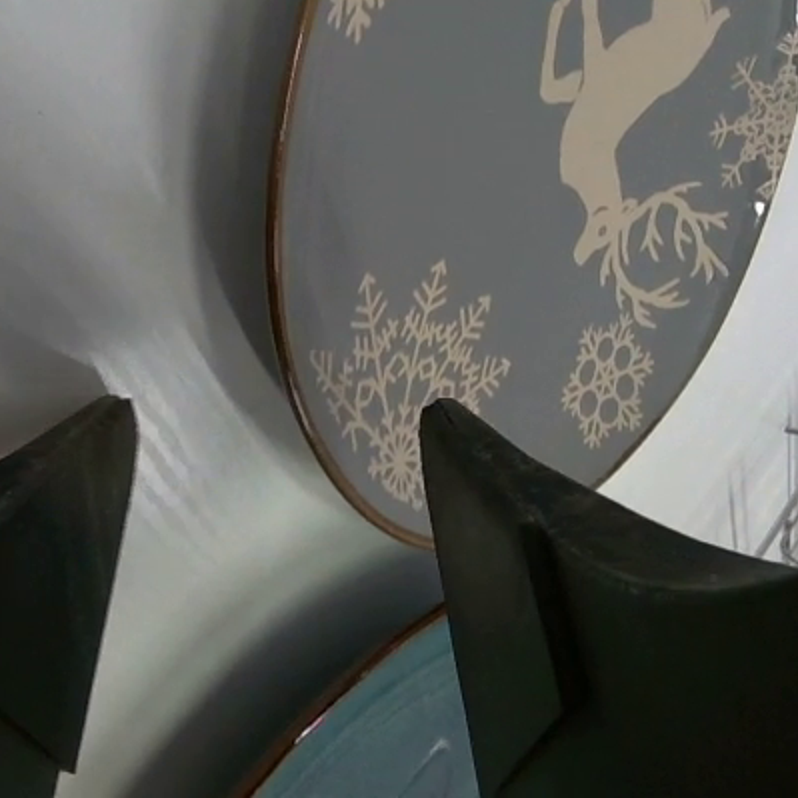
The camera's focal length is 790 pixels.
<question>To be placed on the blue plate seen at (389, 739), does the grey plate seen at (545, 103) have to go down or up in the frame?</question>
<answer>down</answer>
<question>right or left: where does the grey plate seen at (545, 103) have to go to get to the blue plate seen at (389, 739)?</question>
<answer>left</answer>
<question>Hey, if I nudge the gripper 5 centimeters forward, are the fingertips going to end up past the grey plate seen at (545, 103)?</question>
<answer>no</answer>
